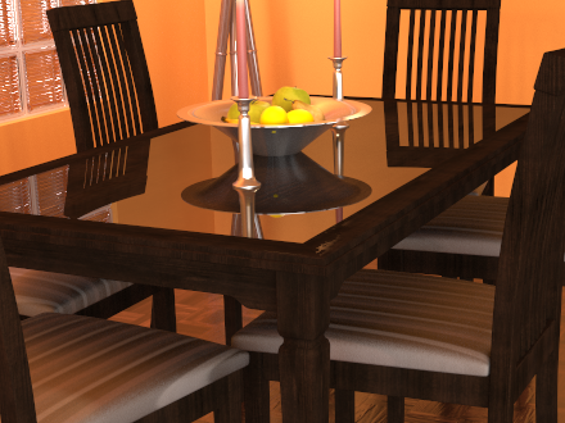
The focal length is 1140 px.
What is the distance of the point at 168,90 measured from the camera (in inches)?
146

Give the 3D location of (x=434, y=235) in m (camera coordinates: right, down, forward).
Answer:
(0.28, 0.04, 2.09)

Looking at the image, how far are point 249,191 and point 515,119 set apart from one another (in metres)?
0.78

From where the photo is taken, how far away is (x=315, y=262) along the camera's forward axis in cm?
135

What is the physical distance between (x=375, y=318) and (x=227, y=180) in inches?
13.5

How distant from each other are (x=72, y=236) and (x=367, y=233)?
0.39m

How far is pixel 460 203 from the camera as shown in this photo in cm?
228

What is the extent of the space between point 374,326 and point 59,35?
113 cm

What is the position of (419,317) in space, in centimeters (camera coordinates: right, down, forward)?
(19, 15, 161)

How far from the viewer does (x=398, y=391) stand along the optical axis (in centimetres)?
156

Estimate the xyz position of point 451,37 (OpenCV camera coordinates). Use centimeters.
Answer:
(41, -42, 282)

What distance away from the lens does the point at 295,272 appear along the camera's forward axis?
1.36 meters

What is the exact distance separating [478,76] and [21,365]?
8.21ft

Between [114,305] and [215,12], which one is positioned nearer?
[114,305]

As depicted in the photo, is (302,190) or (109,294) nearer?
(302,190)

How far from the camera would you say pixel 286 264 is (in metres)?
1.36

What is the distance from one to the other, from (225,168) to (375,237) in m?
0.46

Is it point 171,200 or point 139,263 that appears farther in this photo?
point 171,200

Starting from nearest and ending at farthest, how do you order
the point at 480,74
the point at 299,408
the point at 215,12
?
the point at 299,408 < the point at 480,74 < the point at 215,12

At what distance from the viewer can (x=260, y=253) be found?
4.54ft

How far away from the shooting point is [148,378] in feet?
4.68

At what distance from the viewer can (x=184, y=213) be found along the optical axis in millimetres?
1578

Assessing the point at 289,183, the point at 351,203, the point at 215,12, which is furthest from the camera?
the point at 215,12
